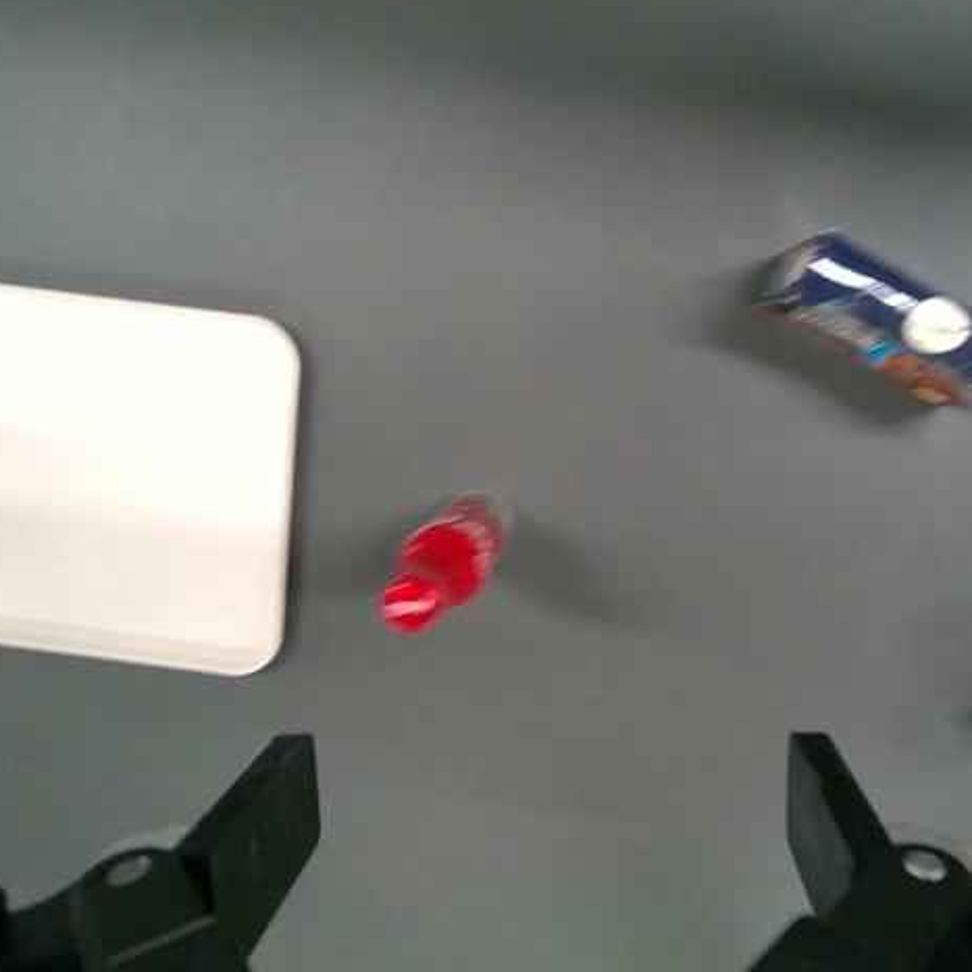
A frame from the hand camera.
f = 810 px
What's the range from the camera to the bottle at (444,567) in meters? Roughly 0.454 metres.
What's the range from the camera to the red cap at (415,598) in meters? Roughly 0.415 metres.
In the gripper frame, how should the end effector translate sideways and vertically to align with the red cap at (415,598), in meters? Move the gripper 0.084 metres to the left and 0.044 metres down.
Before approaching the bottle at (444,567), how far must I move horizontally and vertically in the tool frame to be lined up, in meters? To center the bottle at (444,567) on the tool axis, the gripper moves 0.077 metres to the left and 0.038 metres down.
